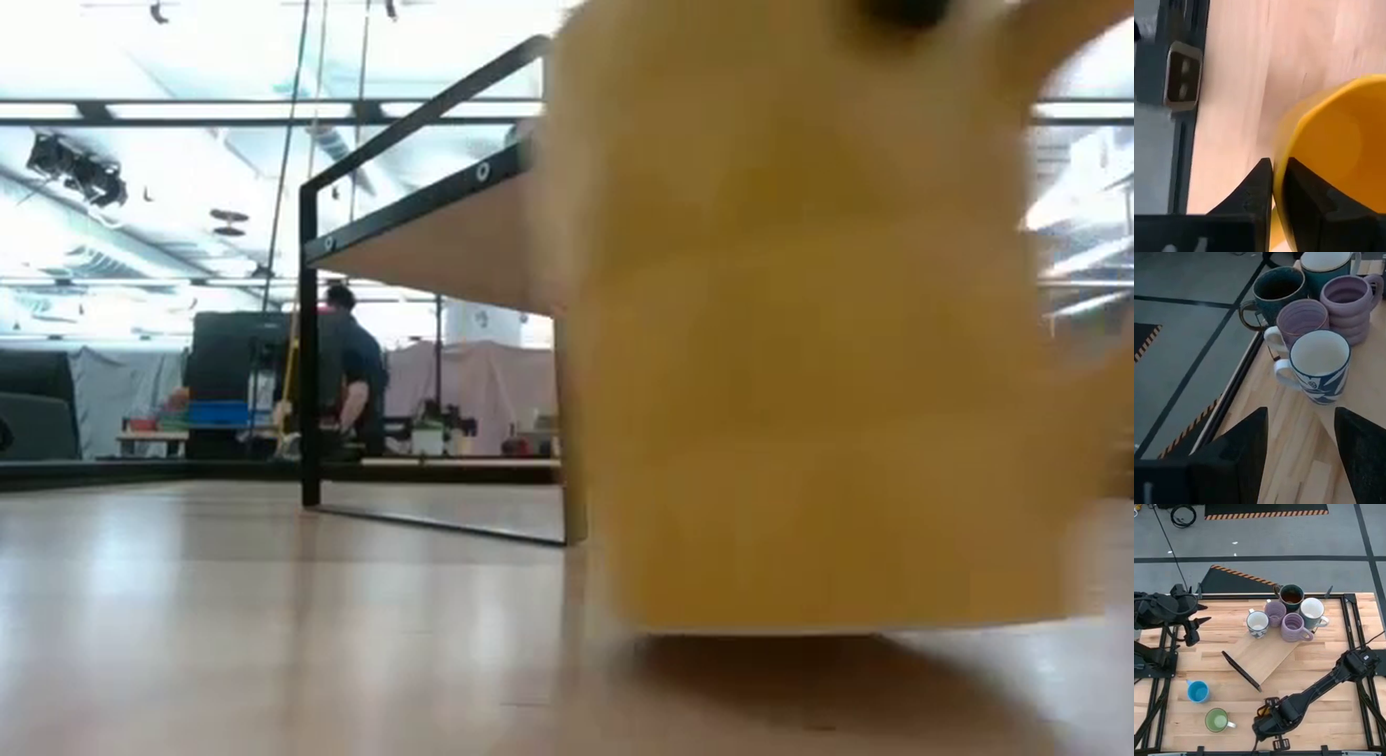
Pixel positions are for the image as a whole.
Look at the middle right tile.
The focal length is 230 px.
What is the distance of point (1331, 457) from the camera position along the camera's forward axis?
0.465 m

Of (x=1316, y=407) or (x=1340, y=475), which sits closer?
(x=1316, y=407)

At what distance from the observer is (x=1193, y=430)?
1631 millimetres

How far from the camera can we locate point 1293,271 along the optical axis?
0.431m

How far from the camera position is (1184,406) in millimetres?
1775

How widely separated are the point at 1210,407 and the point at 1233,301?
3.853 feet

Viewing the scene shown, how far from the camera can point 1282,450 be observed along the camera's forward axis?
1.656 ft

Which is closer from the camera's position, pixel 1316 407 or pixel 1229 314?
pixel 1316 407

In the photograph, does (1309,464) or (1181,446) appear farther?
(1181,446)

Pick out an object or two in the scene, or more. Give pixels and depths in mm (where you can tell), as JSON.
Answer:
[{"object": "white mug", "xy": [1319, 366], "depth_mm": 299}, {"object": "dark mug", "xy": [1279, 293]}]

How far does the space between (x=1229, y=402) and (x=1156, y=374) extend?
65.01 inches

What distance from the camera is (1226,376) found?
1.815m

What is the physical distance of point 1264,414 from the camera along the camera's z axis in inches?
3.82

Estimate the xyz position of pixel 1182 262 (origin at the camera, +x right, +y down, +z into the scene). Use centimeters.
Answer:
(-99.8, -150.2, 307.4)

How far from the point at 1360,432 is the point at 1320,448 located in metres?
0.438

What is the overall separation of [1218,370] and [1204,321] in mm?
667

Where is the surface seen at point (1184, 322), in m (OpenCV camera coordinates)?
(-0.750, -0.556, 2.359)

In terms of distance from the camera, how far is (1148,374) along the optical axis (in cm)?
208.6
